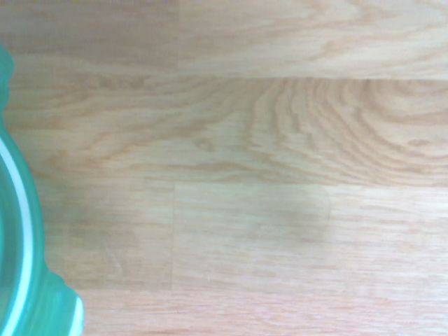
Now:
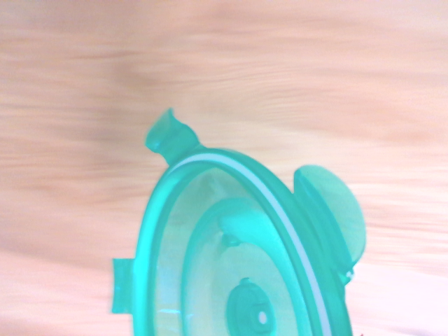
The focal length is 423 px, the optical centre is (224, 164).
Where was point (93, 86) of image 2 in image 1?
out of view
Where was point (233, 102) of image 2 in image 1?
out of view
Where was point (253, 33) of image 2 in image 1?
out of view
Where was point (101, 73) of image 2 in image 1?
out of view
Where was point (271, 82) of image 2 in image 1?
out of view
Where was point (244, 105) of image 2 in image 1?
out of view
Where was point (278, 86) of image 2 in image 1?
out of view
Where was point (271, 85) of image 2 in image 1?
out of view
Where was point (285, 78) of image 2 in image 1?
out of view
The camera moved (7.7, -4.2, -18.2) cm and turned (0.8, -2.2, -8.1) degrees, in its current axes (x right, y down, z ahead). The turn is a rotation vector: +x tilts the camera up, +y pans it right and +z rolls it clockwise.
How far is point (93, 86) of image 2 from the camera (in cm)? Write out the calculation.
Match in image 1: out of view, so can't triangulate
Depth ≈ 31.4 cm
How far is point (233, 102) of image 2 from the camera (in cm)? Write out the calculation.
Match in image 1: out of view, so can't triangulate
Depth ≈ 29.9 cm
